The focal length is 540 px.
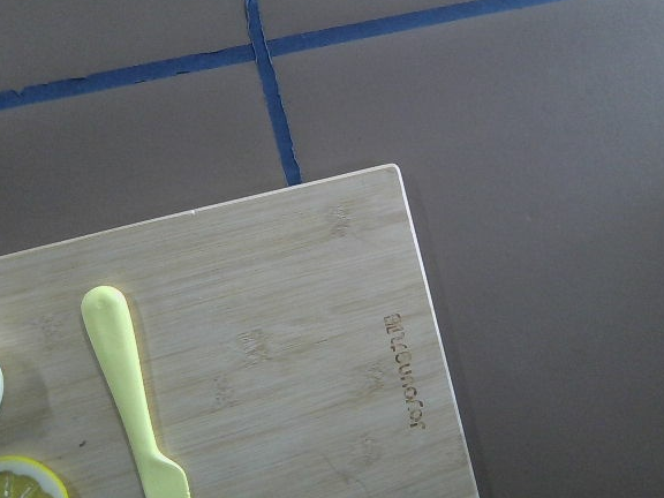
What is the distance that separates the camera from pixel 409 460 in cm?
31.8

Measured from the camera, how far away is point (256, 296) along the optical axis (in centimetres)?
30.4

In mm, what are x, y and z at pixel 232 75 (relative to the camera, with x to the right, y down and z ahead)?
(-58, -102, 315)

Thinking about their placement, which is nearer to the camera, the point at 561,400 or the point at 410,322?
the point at 410,322

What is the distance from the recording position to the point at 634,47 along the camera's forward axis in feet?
1.150

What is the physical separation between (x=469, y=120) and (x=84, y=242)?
0.236 meters

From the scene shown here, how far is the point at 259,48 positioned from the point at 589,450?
0.328 metres

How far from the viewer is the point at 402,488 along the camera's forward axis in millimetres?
317

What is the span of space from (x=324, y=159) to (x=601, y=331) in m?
0.212

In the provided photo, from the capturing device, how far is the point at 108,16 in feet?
1.001

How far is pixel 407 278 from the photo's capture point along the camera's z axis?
316 millimetres

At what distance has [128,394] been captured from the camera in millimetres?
291

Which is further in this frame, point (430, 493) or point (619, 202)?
point (619, 202)

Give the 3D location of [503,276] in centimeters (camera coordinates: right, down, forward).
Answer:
(10.9, 1.7, 33.8)

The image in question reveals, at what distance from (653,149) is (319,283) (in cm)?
24.2

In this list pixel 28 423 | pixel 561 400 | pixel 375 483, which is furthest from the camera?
pixel 561 400

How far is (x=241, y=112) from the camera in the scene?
0.316m

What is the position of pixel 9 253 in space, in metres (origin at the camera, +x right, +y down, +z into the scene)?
(-0.175, 0.002, 0.296)

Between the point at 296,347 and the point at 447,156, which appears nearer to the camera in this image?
the point at 296,347

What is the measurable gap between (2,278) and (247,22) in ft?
0.640

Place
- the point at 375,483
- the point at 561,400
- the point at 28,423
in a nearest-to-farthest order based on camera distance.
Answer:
the point at 28,423
the point at 375,483
the point at 561,400

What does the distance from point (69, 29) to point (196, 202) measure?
0.388 feet

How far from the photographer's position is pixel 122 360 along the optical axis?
28.8cm
